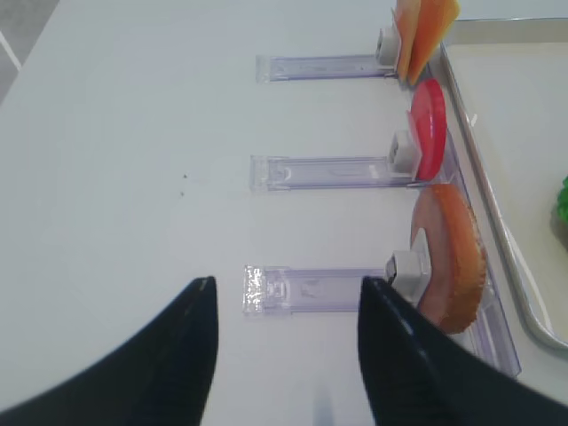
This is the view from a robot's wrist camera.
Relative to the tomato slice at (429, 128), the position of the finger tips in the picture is lower.
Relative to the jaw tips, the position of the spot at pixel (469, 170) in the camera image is higher.
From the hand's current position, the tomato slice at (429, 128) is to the right.
